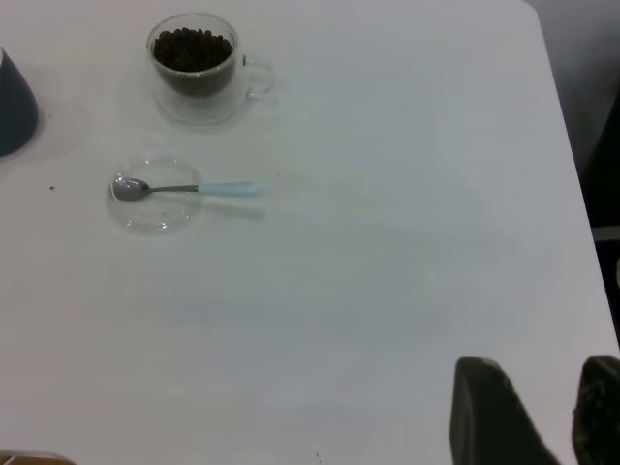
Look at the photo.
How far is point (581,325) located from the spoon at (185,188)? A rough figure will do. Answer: ~38 cm
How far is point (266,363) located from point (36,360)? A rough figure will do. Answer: ~18 cm
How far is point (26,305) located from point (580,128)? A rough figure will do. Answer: ~90 cm
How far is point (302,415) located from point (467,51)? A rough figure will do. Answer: ~46 cm
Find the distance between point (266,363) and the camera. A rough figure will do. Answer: ~48 cm
